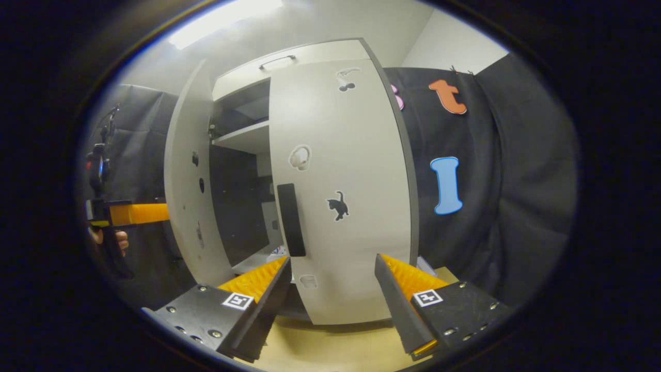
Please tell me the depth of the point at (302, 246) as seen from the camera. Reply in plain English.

The distance from the camera to the point at (302, 246) comes out to 28.1 centimeters.

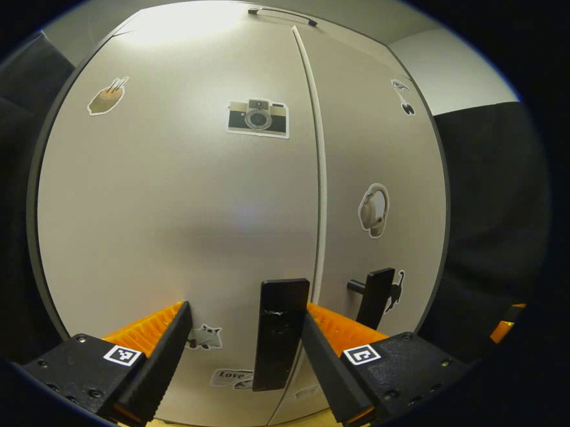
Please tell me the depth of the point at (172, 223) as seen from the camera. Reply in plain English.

The distance from the camera to the point at (172, 223) comes out to 13.0 centimeters.

